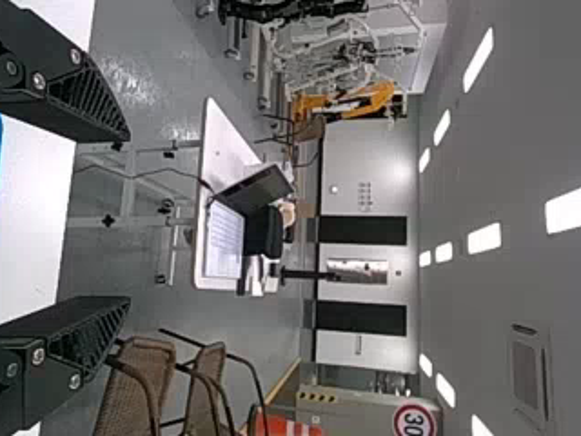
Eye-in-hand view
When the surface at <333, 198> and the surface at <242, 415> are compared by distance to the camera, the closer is the surface at <242, 415>.
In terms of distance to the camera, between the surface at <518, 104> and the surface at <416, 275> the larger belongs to the surface at <416, 275>.
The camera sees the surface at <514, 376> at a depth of 4.03 meters.
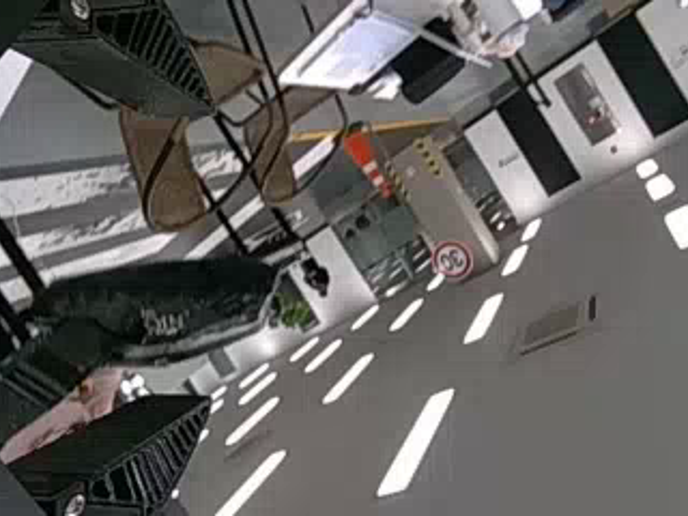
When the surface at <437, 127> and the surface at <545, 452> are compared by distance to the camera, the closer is the surface at <545, 452>.
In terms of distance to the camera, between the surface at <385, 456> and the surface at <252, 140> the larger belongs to the surface at <385, 456>.
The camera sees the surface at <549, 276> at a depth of 5.50 meters.
